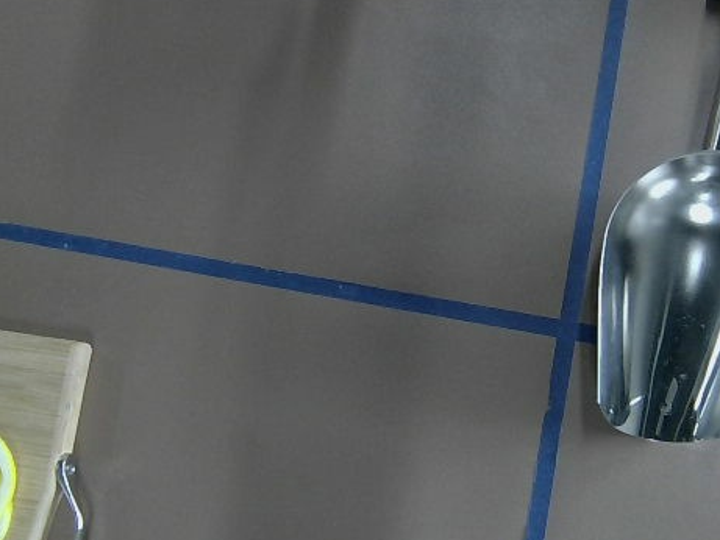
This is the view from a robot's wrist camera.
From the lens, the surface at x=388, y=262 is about 16 inches away.
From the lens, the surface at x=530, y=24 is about 17 inches away.
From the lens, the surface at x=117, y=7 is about 18 inches away.
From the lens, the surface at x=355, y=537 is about 15 inches away.
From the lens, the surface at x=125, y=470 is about 16 inches away.
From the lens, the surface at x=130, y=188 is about 17 inches away.
